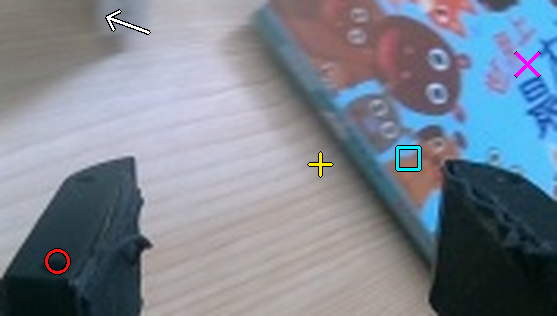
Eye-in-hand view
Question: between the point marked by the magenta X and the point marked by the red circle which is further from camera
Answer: The point marked by the magenta X.

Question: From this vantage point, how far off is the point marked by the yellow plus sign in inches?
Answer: 10.7 in.

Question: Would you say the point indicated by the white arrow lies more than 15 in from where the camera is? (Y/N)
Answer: N.

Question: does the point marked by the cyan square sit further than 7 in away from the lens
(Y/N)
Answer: Y.

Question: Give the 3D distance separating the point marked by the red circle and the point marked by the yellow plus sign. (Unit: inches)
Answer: 7.9 in.

